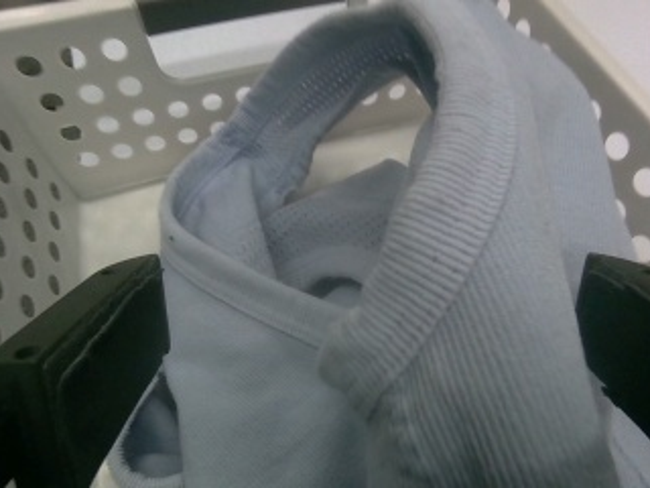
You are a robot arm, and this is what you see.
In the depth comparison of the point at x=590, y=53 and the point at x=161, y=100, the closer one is the point at x=590, y=53.
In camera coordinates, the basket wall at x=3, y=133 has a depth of 0.157 meters.
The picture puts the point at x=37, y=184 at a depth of 0.171 meters.
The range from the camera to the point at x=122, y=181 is 0.209 meters.
